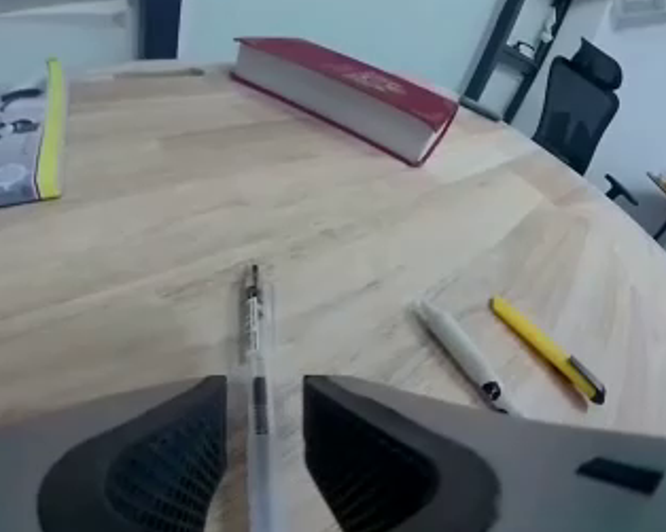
Q: the white marker near x=457, y=355 further than 8cm from cam
Write 1 for yes and 0 for no.
A: 1
Q: Hey, which is nearer the camera, the red book near x=348, y=98 or the spot at x=467, y=85?
A: the red book near x=348, y=98
Q: What is the distance between the camera and the yellow pen near x=548, y=350?
A: 20.2cm
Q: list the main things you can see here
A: red book, clear pen, white marker, yellow pen, wooden table, black office chair
Q: What's the 3D distance the spot at x=170, y=77 to the red book near x=348, y=98?
A: 22.5cm
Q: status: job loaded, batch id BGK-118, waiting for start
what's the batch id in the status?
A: BGK-118
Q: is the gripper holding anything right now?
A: it doesn't look like it, the jaws are open with a clear pen lying between them.
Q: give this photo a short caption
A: pens and a red book on a wooden table
